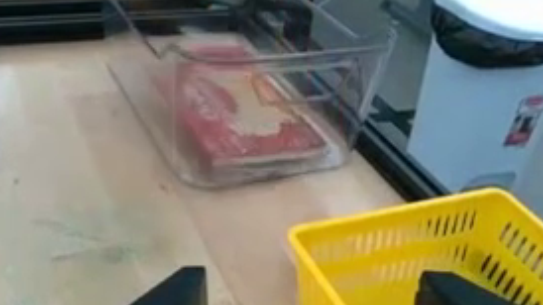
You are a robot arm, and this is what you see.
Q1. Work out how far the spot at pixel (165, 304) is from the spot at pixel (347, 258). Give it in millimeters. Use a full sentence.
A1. In the real scene, the spot at pixel (165, 304) and the spot at pixel (347, 258) are separated by 289 millimetres, point to point.

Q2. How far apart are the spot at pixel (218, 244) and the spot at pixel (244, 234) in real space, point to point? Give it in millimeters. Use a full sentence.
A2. The spot at pixel (218, 244) and the spot at pixel (244, 234) sit about 20 millimetres from each other.

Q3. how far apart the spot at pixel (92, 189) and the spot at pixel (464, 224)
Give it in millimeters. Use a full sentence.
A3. The direct distance between the spot at pixel (92, 189) and the spot at pixel (464, 224) works out to 249 millimetres.

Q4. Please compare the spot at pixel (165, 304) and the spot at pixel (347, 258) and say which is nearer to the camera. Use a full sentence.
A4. Between the spot at pixel (165, 304) and the spot at pixel (347, 258), the one closer to the camera is the spot at pixel (165, 304).

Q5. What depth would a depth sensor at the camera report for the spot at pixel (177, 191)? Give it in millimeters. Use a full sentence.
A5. In camera coordinates, the spot at pixel (177, 191) has a depth of 455 millimetres.

